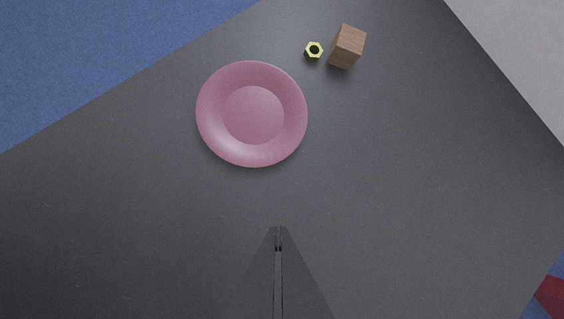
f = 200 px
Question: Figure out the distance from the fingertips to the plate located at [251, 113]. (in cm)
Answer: 26.7 centimetres.

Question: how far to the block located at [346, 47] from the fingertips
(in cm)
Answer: 36.0 centimetres.

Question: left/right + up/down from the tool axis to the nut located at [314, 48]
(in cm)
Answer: 7.4 centimetres to the right, 14.9 centimetres up.

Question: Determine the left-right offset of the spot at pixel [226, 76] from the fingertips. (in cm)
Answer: 9.5 centimetres to the left.

